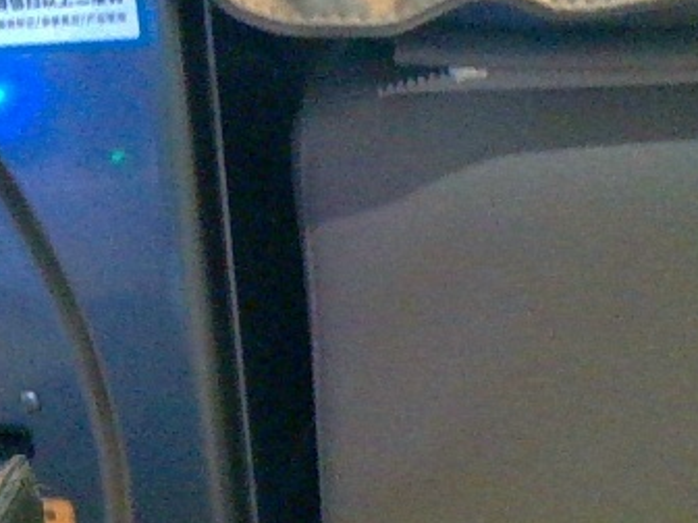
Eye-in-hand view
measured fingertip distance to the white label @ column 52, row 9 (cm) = 20
